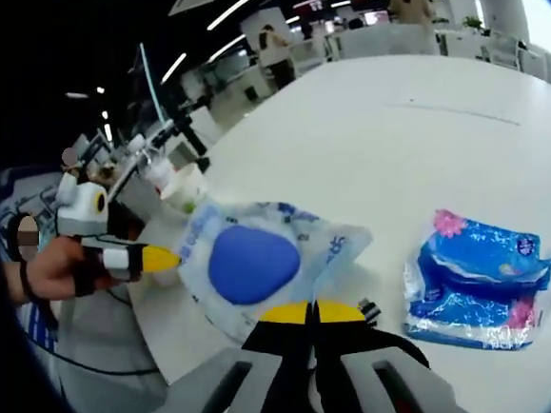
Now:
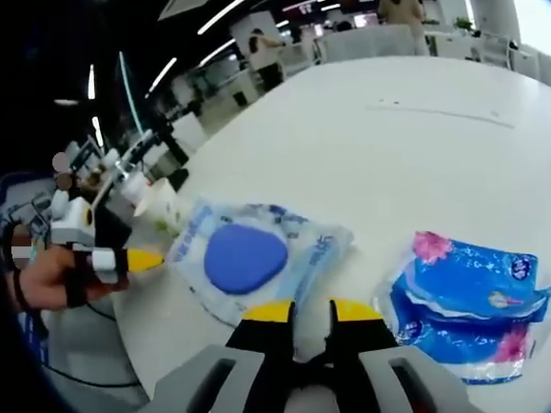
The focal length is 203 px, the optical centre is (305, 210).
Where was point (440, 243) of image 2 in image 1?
[455, 220]
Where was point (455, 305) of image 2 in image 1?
[472, 268]
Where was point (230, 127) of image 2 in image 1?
[249, 119]
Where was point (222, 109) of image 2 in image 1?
[233, 104]
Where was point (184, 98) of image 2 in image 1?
[194, 93]
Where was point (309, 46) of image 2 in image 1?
[320, 42]
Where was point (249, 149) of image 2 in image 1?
[272, 140]
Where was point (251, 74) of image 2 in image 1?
[262, 70]
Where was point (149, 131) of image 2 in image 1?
[171, 120]
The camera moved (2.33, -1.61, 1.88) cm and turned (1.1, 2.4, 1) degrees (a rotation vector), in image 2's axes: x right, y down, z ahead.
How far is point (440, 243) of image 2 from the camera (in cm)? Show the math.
Match in image 1: (455, 220)
Lens distortion: too large to triangulate
Depth by eye ≈ 13.4 cm
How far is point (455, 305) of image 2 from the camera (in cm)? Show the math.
Match in image 1: (472, 268)
Lens distortion: too large to triangulate
Depth by eye ≈ 8.4 cm
